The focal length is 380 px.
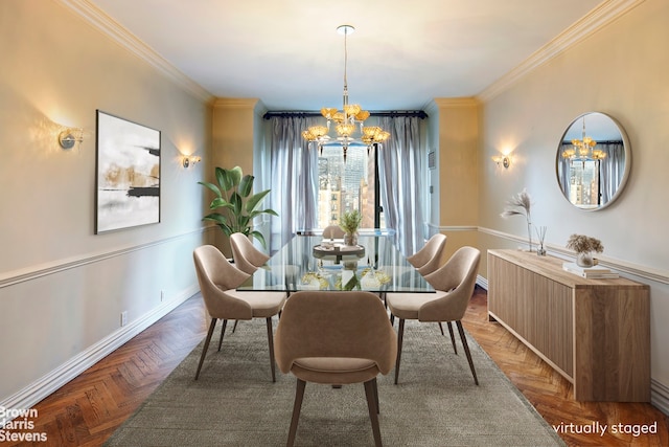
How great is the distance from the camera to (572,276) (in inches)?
103

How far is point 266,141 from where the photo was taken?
629 cm

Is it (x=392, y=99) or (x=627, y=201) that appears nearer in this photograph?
(x=627, y=201)

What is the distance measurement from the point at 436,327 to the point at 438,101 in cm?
331

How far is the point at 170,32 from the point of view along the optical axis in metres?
3.25

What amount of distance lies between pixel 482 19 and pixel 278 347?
291cm

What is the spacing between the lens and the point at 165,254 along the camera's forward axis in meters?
4.16

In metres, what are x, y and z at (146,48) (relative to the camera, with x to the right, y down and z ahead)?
(-1.75, -1.63, 3.55)

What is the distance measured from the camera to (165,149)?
4105mm

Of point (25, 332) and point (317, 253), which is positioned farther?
point (317, 253)

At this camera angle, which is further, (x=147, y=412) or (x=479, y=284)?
(x=479, y=284)

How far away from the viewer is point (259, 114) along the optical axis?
5922mm

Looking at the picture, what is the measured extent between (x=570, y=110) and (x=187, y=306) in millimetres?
4398

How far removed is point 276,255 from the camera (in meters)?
3.20

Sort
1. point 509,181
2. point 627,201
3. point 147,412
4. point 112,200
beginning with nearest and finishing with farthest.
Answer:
point 147,412, point 627,201, point 112,200, point 509,181

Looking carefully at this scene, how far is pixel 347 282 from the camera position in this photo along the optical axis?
230cm

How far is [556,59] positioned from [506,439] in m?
3.25

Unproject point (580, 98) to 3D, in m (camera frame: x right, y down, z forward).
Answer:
(2.04, -1.03, 3.14)

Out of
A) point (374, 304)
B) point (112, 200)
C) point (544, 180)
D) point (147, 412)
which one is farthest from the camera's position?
point (544, 180)

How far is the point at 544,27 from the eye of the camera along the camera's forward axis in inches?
124

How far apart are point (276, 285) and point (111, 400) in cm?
132

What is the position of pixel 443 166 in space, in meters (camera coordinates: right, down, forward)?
(1.60, -0.83, 5.56)

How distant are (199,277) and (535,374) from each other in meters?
2.50
